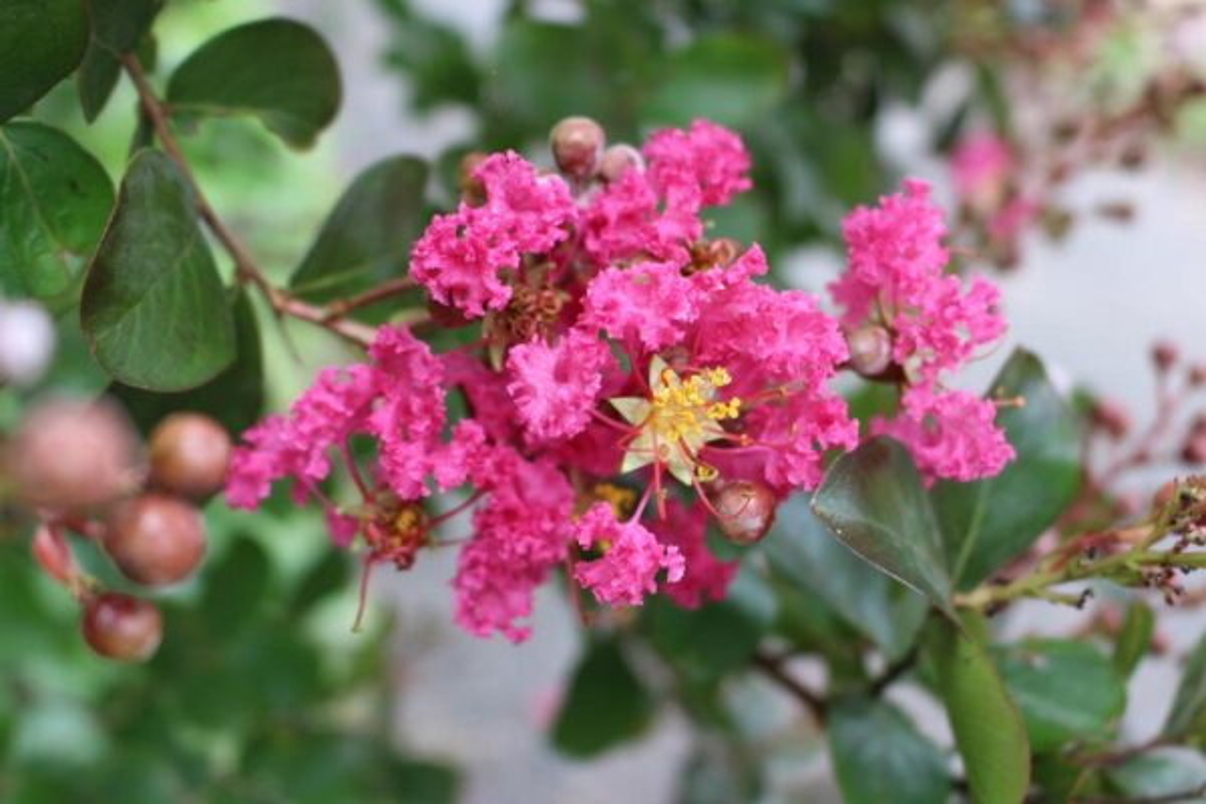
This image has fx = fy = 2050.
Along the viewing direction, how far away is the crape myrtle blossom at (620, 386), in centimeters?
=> Close to 20.1cm.
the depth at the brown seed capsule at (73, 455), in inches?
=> The brown seed capsule at (73, 455) sits about 7.1in away.
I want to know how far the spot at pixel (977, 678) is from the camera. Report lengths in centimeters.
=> 21.1cm or so.
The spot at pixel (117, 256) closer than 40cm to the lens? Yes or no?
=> Yes
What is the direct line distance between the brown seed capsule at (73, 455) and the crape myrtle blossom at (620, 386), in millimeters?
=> Around 53mm, point to point.
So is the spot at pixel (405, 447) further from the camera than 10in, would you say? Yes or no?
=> No
